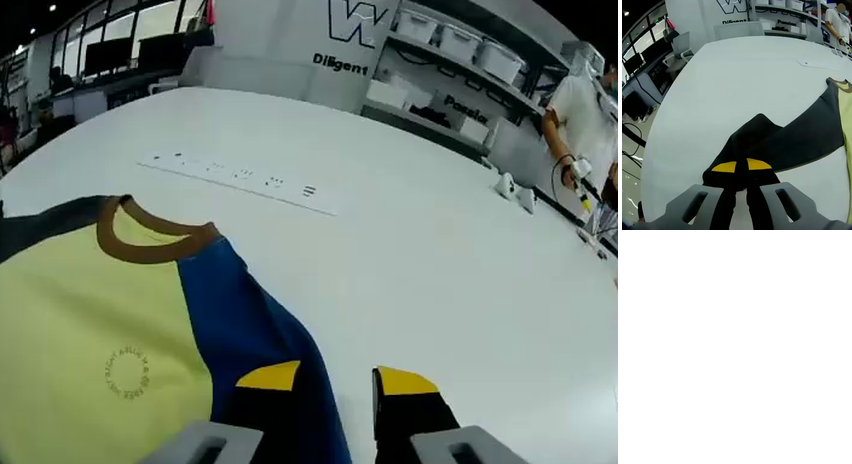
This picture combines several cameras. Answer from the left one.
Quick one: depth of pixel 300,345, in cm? Approx. 12.9 cm
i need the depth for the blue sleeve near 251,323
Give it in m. Approx. 0.146 m
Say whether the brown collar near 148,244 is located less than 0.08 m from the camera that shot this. No
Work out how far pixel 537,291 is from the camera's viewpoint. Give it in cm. Approx. 23.3 cm
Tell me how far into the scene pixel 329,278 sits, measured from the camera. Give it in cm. Approx. 20.0 cm
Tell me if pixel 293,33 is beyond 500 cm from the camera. No
